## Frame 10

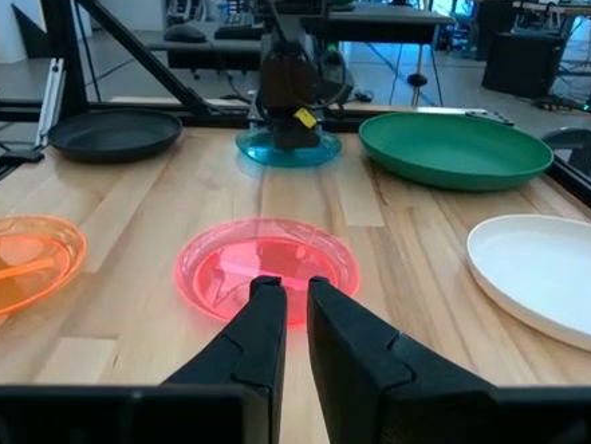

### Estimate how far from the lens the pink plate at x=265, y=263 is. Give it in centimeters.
The camera is separated from the pink plate at x=265, y=263 by 40 cm.

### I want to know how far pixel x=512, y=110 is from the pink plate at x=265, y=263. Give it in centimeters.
The distance from pixel x=512, y=110 to the pink plate at x=265, y=263 is 424 cm.

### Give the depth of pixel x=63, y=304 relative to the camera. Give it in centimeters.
The camera is separated from pixel x=63, y=304 by 34 cm.

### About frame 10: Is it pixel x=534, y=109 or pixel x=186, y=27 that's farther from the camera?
Measured from the camera, the farther of pixel x=534, y=109 and pixel x=186, y=27 is pixel x=534, y=109.

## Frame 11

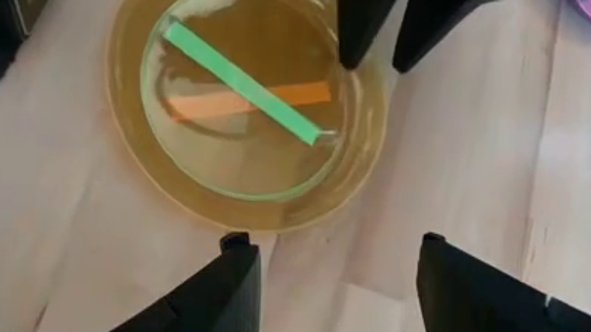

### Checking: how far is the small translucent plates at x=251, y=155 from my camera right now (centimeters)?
By my estimate, the small translucent plates at x=251, y=155 are 26 cm from the camera.

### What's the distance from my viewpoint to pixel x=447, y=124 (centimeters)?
Seen from the camera, pixel x=447, y=124 lies at a depth of 33 cm.

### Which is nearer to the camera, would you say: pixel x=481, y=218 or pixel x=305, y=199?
Looking at pixel x=481, y=218 and pixel x=305, y=199, what sits nearer the lens is pixel x=305, y=199.

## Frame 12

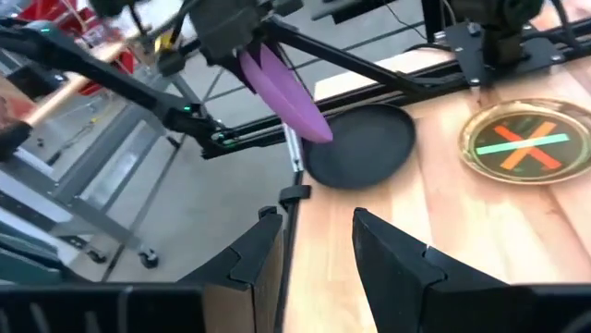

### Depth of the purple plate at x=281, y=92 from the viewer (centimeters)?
From the viewpoint of this photo, the purple plate at x=281, y=92 is 38 cm away.

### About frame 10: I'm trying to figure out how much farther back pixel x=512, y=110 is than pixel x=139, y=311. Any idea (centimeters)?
Subtracting the depth of pixel x=139, y=311 from that of pixel x=512, y=110 gives 369 cm.

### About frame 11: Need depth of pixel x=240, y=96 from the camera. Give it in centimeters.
From where the picture was taken, pixel x=240, y=96 is about 27 cm away.

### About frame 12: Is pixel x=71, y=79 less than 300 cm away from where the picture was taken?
yes

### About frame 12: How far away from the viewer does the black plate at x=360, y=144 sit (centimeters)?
The black plate at x=360, y=144 has a depth from the camera of 54 cm.

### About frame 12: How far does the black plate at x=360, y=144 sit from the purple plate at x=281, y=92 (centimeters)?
The distance of the purple plate at x=281, y=92 from the black plate at x=360, y=144 is about 21 cm.

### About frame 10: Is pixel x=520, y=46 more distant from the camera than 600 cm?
no

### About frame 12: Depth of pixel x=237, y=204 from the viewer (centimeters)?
The distance between the camera and pixel x=237, y=204 comes out to 199 cm.

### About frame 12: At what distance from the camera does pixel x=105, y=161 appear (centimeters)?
The estimated depth of pixel x=105, y=161 from the camera is 166 cm.

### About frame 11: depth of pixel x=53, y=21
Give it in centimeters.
The depth of pixel x=53, y=21 is 23 cm.

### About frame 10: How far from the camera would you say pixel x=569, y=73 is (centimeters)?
The depth of pixel x=569, y=73 is 451 cm.

